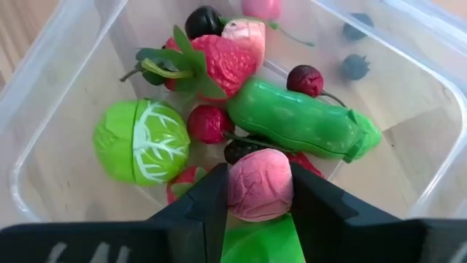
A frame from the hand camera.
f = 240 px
Q: Which direction, right or left, gets the green pea pod over to the green sprout?
A: left
Q: Does the green sprout measure less than 2 cm in width? (yes/no)
A: no
Q: Tell me the move, in the camera's own directions (left/right, up/down, forward/back), that brings the green pea pod at <303, 120> to where the red strawberry at <218, 62> is. In cm, please.
A: 4.0 to the left; 2.6 up; 0.4 back
